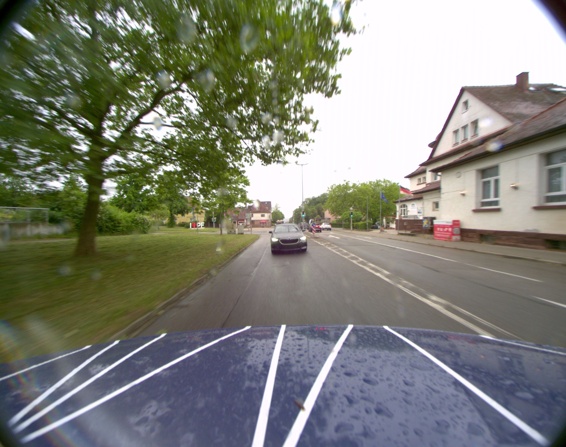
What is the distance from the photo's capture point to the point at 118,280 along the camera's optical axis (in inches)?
213

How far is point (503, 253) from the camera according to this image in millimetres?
9174

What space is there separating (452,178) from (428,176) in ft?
36.2

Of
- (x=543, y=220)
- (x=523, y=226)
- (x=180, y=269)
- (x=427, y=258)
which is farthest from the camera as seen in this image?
(x=523, y=226)

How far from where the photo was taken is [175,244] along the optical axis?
12.4m

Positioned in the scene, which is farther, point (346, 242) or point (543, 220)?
point (346, 242)

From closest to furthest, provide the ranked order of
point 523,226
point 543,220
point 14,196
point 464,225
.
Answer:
point 543,220 < point 523,226 < point 464,225 < point 14,196

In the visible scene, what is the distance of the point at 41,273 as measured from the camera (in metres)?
5.65

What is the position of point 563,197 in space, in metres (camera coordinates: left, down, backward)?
(-12.18, -1.24, -8.68)

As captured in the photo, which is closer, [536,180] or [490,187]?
[536,180]

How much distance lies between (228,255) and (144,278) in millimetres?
4297

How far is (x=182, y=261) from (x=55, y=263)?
3.86 meters

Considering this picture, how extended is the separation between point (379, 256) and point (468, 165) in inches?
388

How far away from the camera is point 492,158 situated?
11.1 metres

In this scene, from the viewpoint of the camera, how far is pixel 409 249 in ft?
36.0

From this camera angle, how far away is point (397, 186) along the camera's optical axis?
159 feet

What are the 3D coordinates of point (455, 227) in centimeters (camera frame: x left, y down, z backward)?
(-1138, 13, -1319)

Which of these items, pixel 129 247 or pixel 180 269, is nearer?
pixel 180 269

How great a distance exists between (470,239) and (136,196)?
4152 centimetres

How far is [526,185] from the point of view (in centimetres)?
958

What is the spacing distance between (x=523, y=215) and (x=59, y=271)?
18912 mm

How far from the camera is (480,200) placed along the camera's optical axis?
479 inches

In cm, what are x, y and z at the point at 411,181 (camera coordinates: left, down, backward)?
(-1965, -677, -3067)
